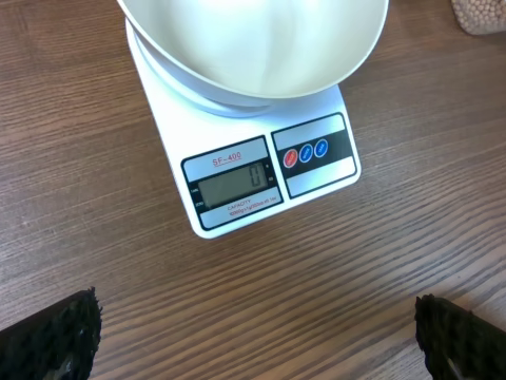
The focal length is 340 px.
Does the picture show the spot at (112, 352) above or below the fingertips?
Below.
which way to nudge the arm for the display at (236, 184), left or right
Left.
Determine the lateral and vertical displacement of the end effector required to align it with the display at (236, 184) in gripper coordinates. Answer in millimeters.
22 mm to the left, 37 mm down.
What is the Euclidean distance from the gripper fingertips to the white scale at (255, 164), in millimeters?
177 mm.
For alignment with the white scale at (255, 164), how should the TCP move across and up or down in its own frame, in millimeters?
8 mm to the left, 25 mm down.
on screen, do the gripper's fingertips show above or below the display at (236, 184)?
Below.
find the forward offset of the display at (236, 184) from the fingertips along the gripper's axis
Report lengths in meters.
0.163 m.
